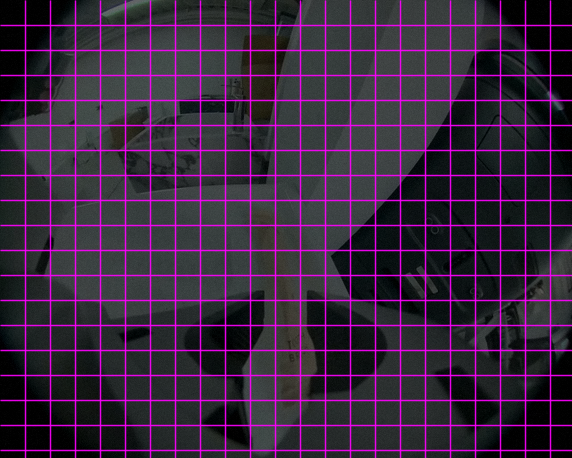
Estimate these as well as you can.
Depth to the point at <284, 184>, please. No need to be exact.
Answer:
approximately 23cm
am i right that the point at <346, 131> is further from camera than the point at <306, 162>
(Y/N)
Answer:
N
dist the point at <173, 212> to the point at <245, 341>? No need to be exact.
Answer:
approximately 19cm
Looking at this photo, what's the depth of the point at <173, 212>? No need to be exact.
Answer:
approximately 17cm
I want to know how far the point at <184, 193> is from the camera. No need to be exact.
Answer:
approximately 17cm
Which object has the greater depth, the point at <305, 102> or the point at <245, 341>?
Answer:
the point at <305, 102>
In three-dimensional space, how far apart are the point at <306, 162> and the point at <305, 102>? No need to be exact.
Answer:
approximately 10cm
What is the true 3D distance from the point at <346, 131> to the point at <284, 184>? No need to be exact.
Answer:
approximately 13cm
